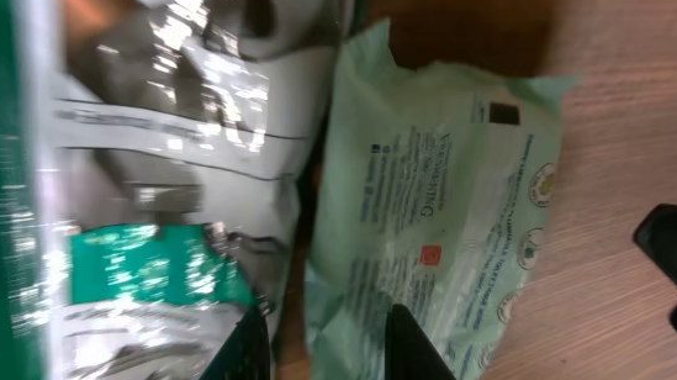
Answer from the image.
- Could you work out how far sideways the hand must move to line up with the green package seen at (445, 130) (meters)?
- Right by 0.025 meters.
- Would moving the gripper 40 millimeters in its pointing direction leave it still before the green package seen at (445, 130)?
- Nope.
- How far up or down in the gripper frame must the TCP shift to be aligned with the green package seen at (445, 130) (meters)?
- Up by 0.045 meters.
